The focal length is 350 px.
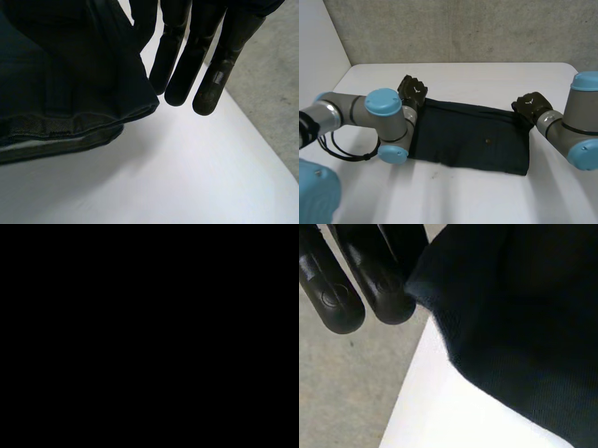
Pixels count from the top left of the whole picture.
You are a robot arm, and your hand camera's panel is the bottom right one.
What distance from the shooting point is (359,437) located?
560 millimetres

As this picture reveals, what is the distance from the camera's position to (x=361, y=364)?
1.801 ft

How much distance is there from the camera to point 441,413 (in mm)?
384

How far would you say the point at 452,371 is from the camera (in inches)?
15.68

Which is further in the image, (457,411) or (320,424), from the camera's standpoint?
(320,424)

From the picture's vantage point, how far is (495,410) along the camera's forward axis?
0.285 meters

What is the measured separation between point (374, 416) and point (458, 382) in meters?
0.246

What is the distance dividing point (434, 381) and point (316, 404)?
21.5cm

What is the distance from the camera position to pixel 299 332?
1.687 ft

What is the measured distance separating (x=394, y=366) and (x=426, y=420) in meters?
0.171

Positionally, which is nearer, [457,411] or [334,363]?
[457,411]

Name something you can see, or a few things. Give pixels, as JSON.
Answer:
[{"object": "shorts", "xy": [592, 289]}]

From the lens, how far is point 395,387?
1.870ft

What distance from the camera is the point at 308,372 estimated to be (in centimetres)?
52.5

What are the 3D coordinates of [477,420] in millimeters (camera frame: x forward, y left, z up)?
(306, -25, -74)

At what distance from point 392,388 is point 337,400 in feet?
0.285

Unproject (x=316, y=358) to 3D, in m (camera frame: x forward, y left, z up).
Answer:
(0.526, 0.202, -0.035)
